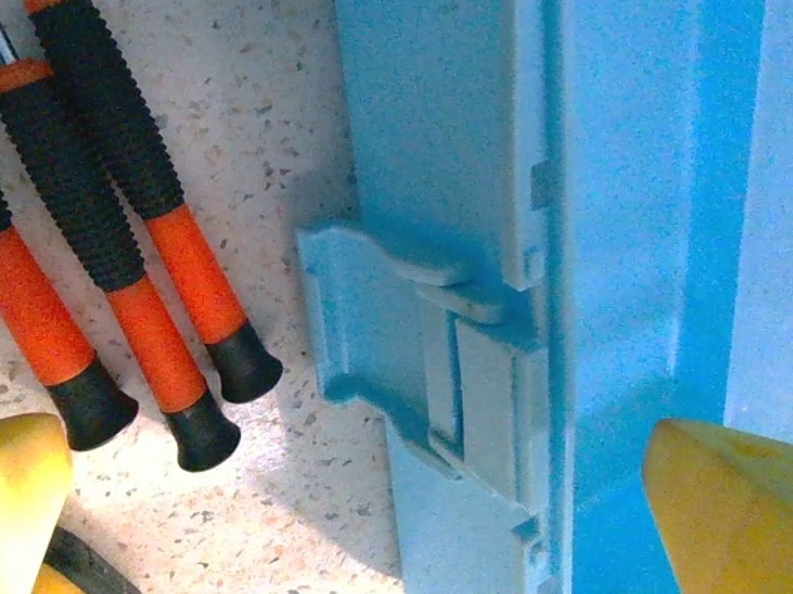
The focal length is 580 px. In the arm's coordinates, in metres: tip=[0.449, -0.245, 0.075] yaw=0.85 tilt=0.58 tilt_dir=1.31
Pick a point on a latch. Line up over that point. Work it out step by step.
Latch: at (412, 356)
Spot straight below the gripper: (251, 345)
Error right in the picture ≈ 0.025 m
Error up in the picture ≈ 0.003 m
Picture right, in the arm's axes = (cos(yaw), sin(yaw)) = (cos(0.85), sin(0.85)) = (0.660, 0.751)
Picture up, in the arm's axes = (-sin(yaw), cos(yaw)) = (-0.751, 0.660)
Move = error right × picture right + error up × picture up = 0.025 × (0.660, 0.751) + 0.003 × (-0.751, 0.660) = (0.014, 0.021) m
Goal = tip + move = (0.449, -0.245) + (0.014, 0.021) = (0.463, -0.224) m
Distance to move = √(0.014² + 0.021²) = 0.025 m
Lined up before the move (within 0.02 m)? 0.025 ≥ 0.02, so no
